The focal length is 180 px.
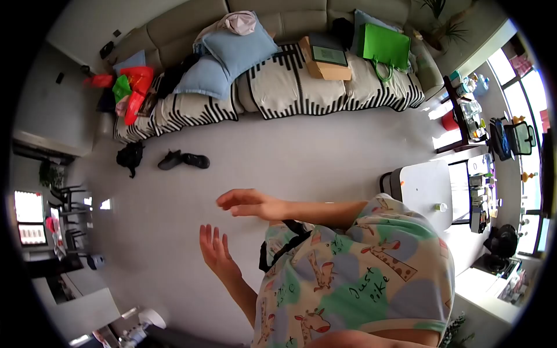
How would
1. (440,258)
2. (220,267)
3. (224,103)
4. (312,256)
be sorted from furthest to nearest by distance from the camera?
(224,103), (220,267), (312,256), (440,258)

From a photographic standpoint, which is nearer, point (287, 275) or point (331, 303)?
point (331, 303)

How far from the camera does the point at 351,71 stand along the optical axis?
41.43 inches

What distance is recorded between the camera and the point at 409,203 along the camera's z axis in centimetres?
106.7

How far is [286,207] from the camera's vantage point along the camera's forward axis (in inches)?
14.03

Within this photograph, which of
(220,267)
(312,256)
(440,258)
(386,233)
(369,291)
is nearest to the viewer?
(440,258)

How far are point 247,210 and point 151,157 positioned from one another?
1.852m

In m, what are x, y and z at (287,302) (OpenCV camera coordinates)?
(0.007, 0.205, 0.230)

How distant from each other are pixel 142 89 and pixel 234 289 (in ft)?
5.959

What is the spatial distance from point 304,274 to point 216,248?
21.4cm

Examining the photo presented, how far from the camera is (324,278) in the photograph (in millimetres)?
219

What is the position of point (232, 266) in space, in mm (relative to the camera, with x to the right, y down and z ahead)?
(-116, 215, 359)

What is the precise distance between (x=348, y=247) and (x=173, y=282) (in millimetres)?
2422

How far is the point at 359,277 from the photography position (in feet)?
0.605

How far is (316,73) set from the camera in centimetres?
102.5

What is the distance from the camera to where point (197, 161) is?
4.809 ft

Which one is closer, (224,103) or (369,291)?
(369,291)

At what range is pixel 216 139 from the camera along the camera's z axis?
153.3cm

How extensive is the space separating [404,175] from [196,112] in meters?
1.613

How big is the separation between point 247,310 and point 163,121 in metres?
1.495

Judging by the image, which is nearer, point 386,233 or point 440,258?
point 440,258

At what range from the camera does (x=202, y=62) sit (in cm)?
104.0

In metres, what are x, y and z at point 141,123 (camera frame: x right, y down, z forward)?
(-1.296, -0.456, 1.202)
